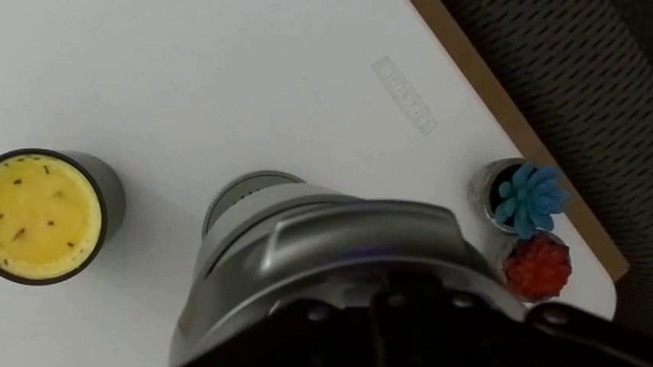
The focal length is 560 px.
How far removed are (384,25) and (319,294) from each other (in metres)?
0.379

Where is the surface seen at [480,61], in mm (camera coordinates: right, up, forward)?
(145, 115, 550)

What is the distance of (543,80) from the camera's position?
0.582 m

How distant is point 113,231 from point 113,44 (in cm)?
15.2

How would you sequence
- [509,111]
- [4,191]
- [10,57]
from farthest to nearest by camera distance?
[509,111], [10,57], [4,191]

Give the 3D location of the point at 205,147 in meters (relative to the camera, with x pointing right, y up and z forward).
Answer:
(-0.102, 0.030, 0.473)

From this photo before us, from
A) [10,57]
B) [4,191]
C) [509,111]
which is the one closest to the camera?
[4,191]

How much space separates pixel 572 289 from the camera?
54.2 centimetres

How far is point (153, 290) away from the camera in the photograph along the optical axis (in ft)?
1.564

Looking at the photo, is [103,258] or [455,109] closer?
[103,258]

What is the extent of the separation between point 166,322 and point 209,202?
4.43 inches

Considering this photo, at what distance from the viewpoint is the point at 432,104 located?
50.2 centimetres

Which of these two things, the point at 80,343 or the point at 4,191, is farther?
the point at 80,343

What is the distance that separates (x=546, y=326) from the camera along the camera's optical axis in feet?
0.390

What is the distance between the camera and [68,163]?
36.6 cm

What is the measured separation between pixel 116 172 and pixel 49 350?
0.166m

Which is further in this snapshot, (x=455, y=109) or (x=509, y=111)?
(x=509, y=111)

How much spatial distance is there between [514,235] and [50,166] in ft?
1.174

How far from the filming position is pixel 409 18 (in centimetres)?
49.3

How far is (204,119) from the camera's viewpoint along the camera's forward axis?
0.471m

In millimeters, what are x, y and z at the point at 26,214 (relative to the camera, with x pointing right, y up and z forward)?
(-200, -20, 366)

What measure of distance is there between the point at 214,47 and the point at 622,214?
45.9cm

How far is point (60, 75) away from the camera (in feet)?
1.477
